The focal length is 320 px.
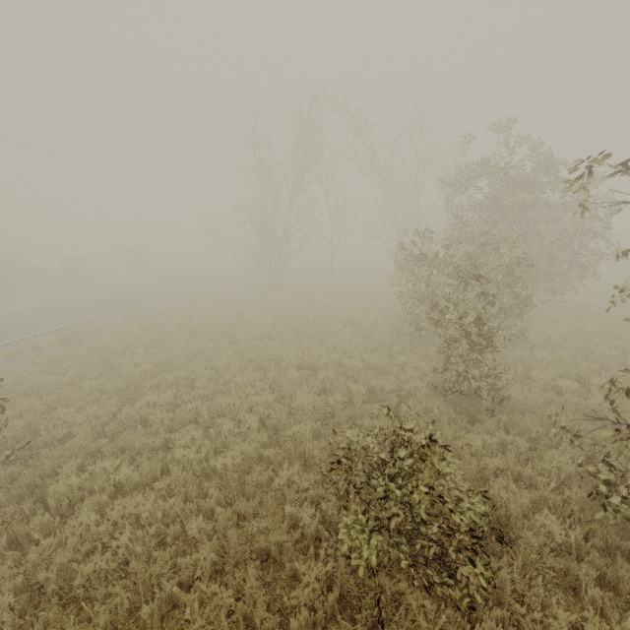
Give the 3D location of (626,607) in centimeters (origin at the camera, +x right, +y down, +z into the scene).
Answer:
(383, 360, 388)

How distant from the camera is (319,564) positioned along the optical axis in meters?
3.86

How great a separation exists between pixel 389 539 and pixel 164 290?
75.2ft

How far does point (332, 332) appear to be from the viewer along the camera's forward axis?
12547 millimetres

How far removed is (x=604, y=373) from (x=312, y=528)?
28.3 feet

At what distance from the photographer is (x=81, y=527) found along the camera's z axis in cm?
486

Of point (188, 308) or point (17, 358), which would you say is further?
point (188, 308)

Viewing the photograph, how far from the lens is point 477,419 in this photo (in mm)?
7383

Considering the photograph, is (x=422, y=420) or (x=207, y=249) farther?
(x=207, y=249)

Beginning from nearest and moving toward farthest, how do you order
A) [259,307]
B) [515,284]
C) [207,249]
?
1. [515,284]
2. [259,307]
3. [207,249]

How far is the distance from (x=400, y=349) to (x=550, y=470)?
5.92m

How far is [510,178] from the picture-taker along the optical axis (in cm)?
1208

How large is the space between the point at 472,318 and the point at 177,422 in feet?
23.1

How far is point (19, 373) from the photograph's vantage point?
1124 cm

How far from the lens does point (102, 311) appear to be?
18266 mm

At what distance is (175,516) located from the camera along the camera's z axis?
511 centimetres

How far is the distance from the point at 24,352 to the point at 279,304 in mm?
11168

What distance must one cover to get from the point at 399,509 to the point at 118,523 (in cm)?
429

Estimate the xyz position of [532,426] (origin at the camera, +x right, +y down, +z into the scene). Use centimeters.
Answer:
(437, 225, 634)

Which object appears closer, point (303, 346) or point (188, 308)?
point (303, 346)

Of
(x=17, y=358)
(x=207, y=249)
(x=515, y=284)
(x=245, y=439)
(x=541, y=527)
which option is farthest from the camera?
(x=207, y=249)

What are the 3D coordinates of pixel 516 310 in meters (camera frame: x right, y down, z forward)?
(6.58, -0.14, 10.29)
